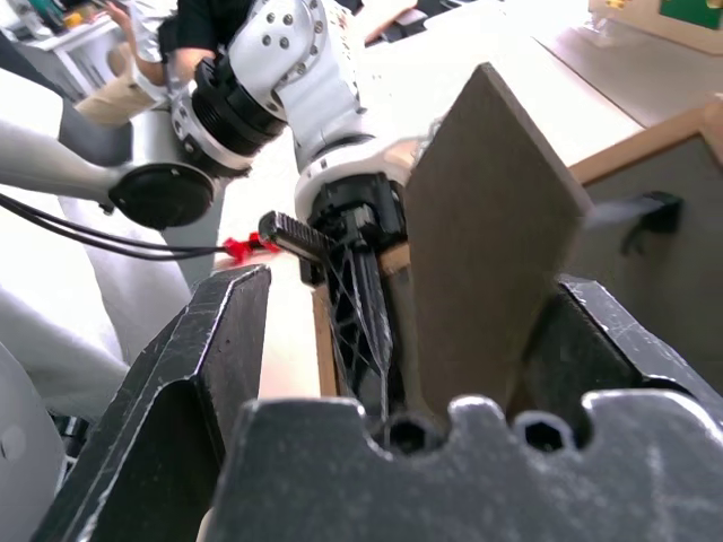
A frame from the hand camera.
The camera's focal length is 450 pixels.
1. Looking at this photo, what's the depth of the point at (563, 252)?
Looks like 2.9 in.
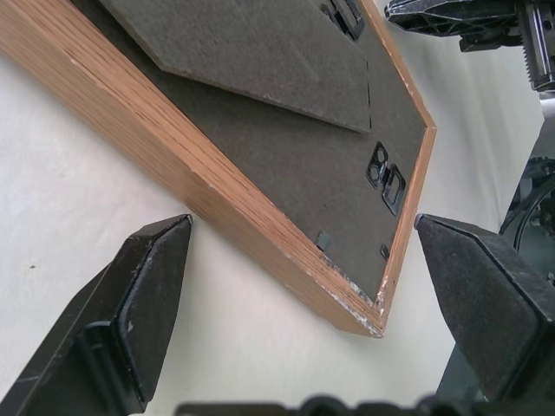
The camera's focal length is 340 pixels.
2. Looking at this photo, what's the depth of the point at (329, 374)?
Looks like 5.6 in.
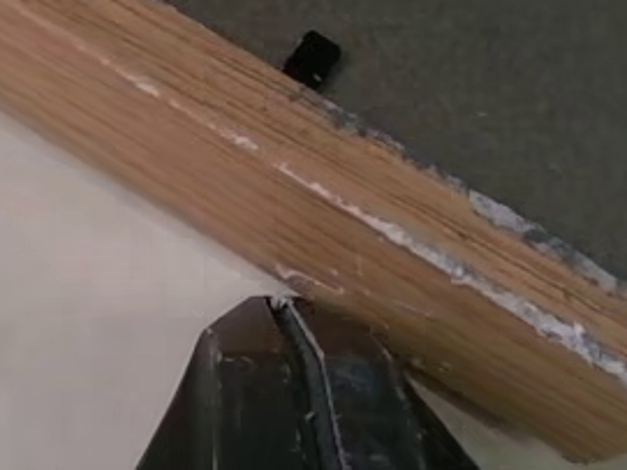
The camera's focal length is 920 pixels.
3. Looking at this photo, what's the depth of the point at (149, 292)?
Looks like 4.1 in.
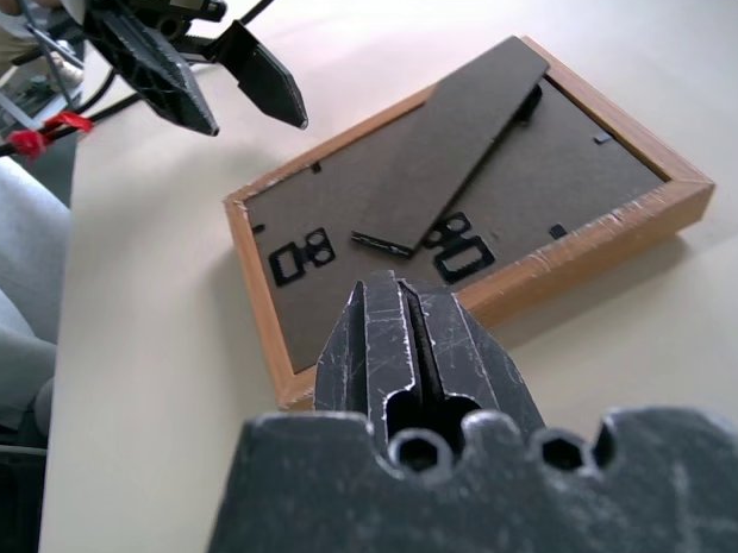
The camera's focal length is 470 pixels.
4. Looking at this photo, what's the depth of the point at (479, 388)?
Looks like 2.5 in.
